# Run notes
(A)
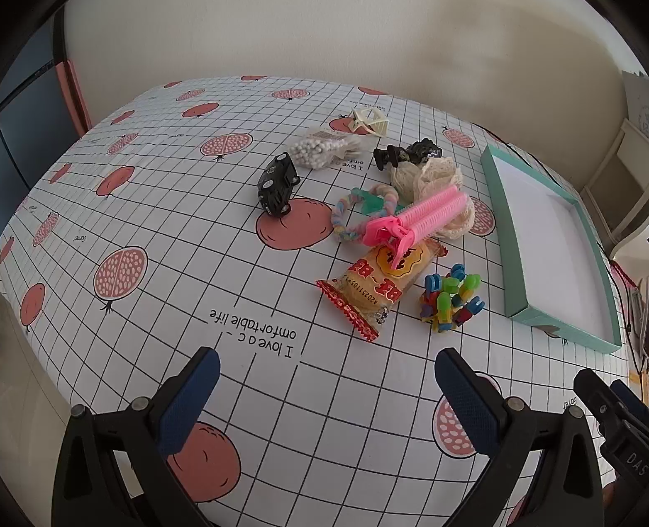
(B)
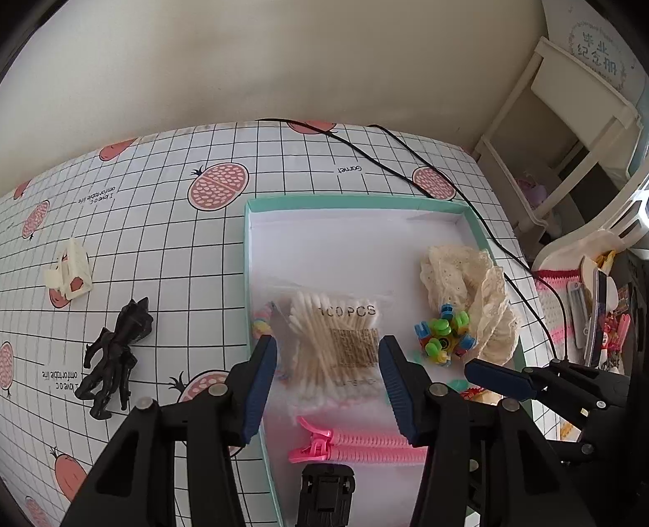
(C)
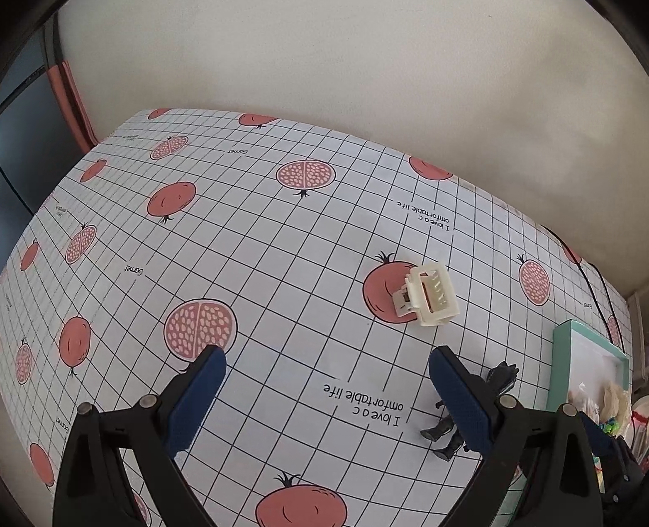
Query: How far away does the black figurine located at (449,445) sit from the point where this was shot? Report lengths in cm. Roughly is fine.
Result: 14
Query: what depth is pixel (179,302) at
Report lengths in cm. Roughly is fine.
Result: 21
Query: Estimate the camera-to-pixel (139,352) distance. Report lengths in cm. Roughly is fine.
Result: 18
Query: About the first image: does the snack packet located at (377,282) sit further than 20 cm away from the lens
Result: no
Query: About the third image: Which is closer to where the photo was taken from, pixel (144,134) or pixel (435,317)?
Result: pixel (435,317)
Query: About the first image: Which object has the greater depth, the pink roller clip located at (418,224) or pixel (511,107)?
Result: pixel (511,107)
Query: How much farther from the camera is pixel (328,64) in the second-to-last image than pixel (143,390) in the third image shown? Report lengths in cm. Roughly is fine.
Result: 13
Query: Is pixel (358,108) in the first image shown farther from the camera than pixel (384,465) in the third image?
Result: yes
